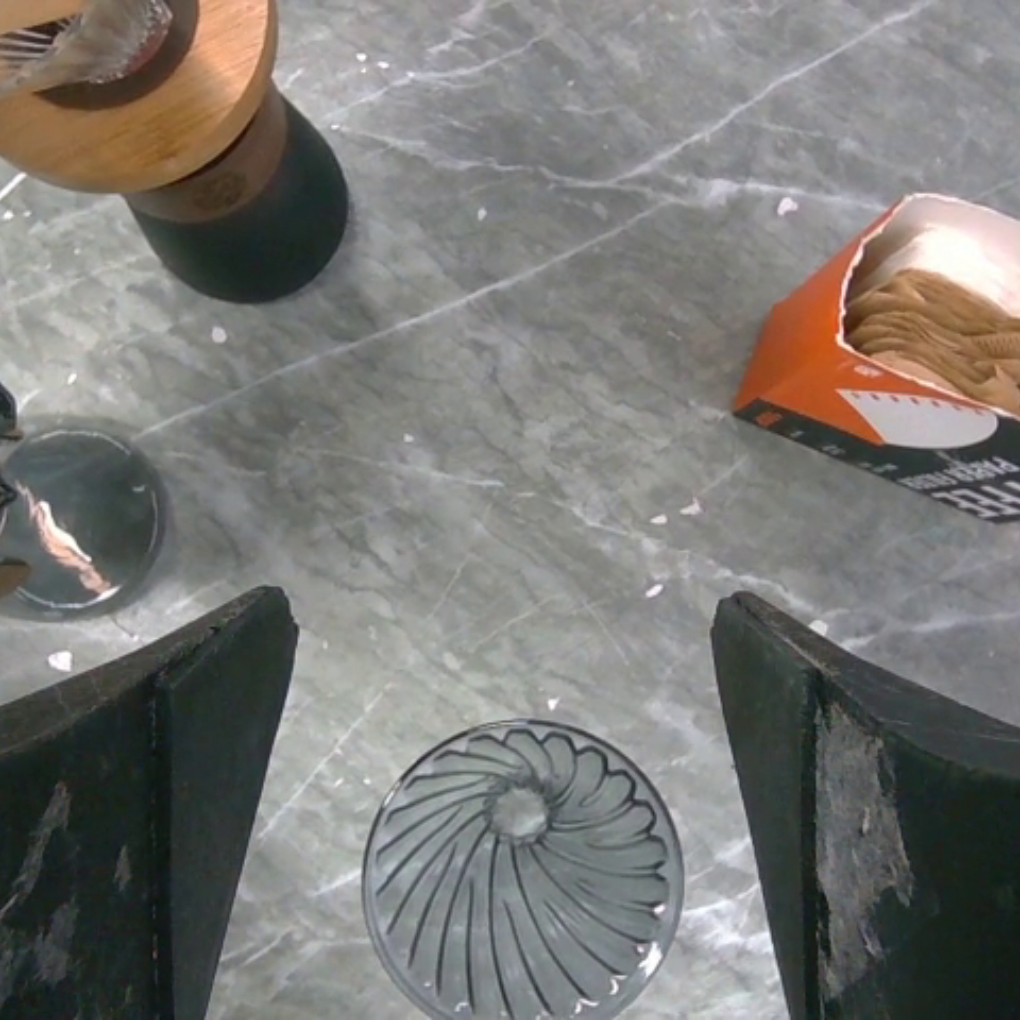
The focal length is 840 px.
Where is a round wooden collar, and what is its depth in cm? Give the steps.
Location: (143, 143)
Edge pixels: (20, 167), (274, 50)
Apparent size = √((274 − 20)² + (167 − 50)²) = 280 px
Physical size ≈ 7.9 cm
Distance from the camera = focal length × physical size ÷ apparent size = 840 × 7.9 ÷ 280 = 23.7 cm
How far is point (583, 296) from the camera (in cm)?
38.1
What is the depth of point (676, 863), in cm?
28.6
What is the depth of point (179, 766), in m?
0.101
